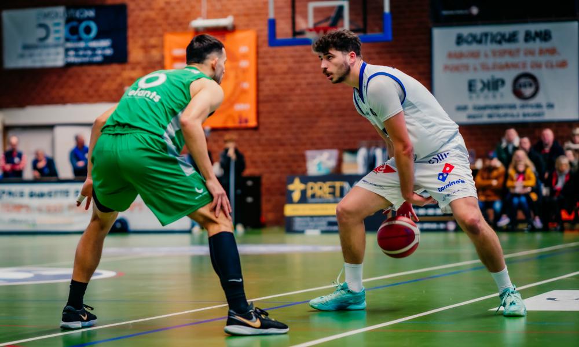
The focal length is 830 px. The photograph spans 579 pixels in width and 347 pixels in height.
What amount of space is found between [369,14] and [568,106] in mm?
5489

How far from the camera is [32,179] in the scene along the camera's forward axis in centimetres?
1880

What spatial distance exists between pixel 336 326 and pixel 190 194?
127 centimetres

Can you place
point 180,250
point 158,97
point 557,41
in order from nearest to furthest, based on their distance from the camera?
point 158,97 < point 180,250 < point 557,41

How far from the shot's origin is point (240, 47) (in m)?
21.3

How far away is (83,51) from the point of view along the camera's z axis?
22500 millimetres

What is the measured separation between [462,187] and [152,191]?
81.7 inches

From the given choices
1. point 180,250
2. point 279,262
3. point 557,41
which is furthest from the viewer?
point 557,41

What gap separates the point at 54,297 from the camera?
7102mm

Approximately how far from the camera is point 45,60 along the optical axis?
74.6 ft

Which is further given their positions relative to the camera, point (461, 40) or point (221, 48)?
point (461, 40)

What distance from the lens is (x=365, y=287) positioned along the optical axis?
7.39 m

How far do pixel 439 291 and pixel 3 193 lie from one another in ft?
46.5

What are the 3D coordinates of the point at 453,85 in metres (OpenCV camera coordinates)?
(4.03, -2.16, 20.38)

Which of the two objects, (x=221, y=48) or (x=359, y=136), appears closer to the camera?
(x=221, y=48)

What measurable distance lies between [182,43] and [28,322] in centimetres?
1670

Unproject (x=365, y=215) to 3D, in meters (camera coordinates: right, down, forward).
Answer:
(0.53, 0.29, 5.81)

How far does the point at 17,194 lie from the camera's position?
18641mm

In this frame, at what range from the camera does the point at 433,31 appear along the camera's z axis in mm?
20516

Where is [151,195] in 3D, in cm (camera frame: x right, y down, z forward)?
(-80, 13, 481)

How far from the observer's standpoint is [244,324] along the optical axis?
480 centimetres

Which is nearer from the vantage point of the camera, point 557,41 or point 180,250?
point 180,250

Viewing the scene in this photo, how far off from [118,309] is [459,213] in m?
2.66
